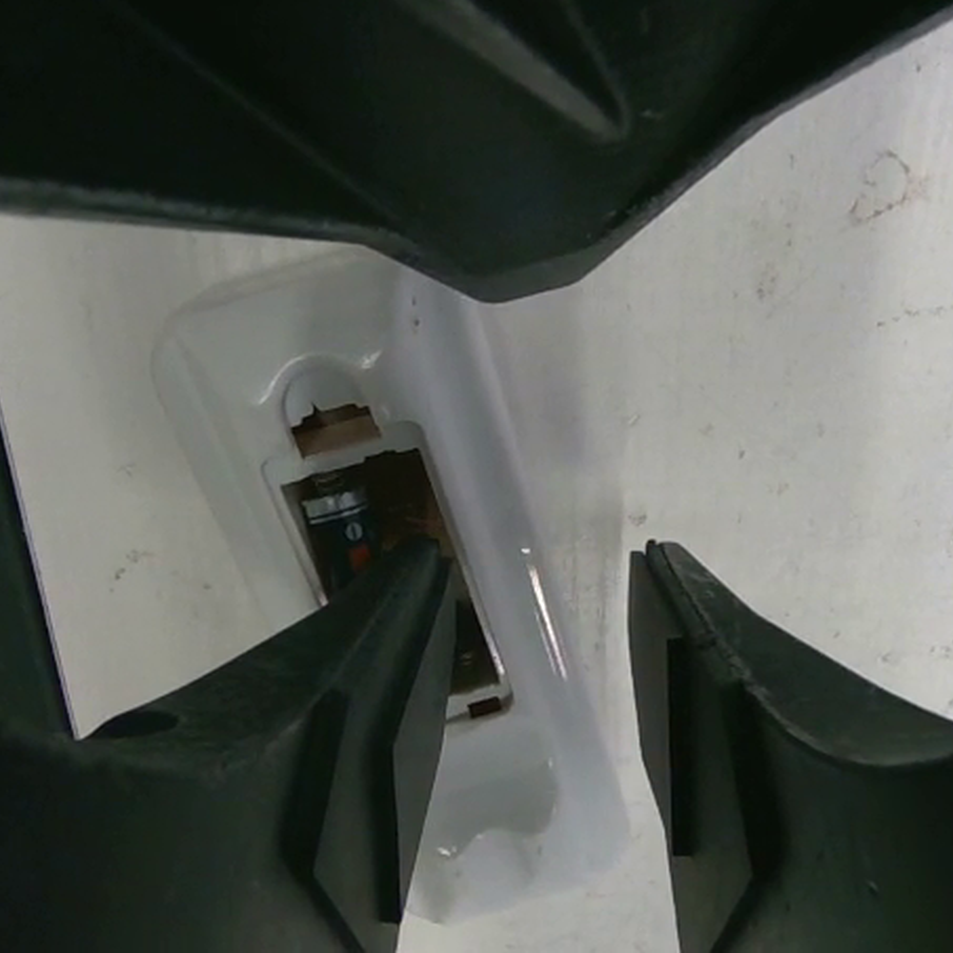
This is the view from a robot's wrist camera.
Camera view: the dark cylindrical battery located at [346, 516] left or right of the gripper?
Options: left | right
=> left
